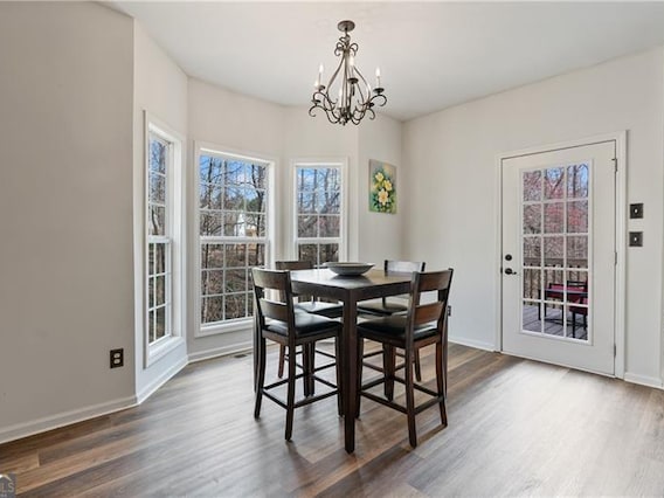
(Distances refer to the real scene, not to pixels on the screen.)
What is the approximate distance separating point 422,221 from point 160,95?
3047 mm

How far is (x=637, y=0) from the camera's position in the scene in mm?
2311

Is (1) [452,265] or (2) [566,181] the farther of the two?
(1) [452,265]

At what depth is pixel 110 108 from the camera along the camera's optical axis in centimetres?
229

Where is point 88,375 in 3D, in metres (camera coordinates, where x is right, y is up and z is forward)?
(-1.54, -0.80, 2.22)

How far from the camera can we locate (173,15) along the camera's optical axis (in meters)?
2.38

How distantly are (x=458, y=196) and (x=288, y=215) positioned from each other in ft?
6.21

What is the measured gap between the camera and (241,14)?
2374mm

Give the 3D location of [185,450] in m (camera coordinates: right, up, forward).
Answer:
(-0.78, -1.07, 1.89)

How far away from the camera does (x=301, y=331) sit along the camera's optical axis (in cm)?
206

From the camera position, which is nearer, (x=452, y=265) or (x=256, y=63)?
(x=256, y=63)

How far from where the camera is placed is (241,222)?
3.70 m

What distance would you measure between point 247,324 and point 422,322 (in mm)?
2180

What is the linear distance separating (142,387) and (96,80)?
6.81 ft

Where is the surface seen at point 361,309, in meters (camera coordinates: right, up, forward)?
(0.23, -0.47, 2.85)

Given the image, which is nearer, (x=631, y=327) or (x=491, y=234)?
(x=631, y=327)

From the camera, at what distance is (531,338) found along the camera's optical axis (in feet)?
11.6

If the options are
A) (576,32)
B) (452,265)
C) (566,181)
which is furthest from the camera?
(452,265)

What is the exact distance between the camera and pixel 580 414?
2.41 meters

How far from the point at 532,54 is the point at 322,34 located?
1704mm

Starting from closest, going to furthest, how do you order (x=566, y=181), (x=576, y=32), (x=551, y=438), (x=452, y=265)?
(x=551, y=438) → (x=576, y=32) → (x=566, y=181) → (x=452, y=265)

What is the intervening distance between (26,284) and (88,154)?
0.85 meters

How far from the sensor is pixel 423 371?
315 cm
